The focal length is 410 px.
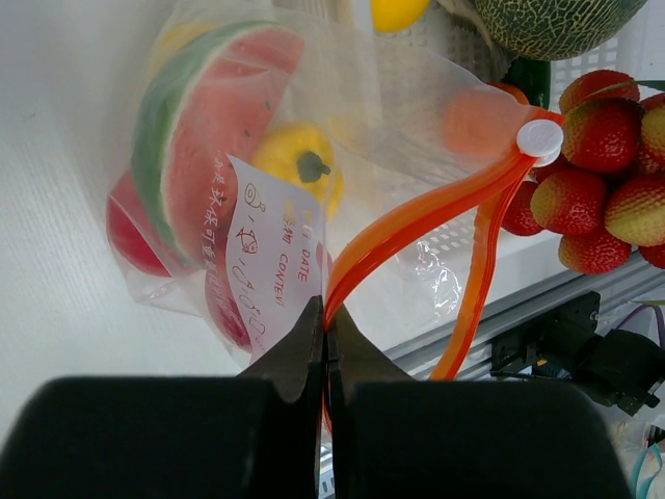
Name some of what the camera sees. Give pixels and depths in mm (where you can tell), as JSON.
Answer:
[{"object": "zip-top bag", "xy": [410, 99]}, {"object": "white slider", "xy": [539, 138], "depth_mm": 130}, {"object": "yellow pepper", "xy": [296, 156], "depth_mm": 255}, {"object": "watermelon slice", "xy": [198, 125], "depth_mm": 199}]

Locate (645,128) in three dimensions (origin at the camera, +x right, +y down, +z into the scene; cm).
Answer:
(14.7, -5.9, 18.9)

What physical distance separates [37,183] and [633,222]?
1.192 feet

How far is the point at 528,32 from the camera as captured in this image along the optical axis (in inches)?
10.85

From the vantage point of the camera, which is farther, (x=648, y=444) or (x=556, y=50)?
(x=648, y=444)

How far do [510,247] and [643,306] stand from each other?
487 mm

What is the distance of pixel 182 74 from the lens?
0.192 meters

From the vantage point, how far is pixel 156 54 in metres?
0.278

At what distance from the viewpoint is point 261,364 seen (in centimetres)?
8.5

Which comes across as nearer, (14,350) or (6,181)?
(6,181)

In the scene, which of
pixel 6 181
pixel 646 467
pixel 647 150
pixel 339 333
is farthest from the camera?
pixel 646 467

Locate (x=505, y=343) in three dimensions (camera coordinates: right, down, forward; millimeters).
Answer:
(225, 118, 529)

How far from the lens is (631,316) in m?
0.659

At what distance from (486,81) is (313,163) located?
0.239m

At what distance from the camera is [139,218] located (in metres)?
0.227

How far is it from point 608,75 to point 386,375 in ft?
0.777

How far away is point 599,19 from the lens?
0.840ft

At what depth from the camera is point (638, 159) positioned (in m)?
0.200
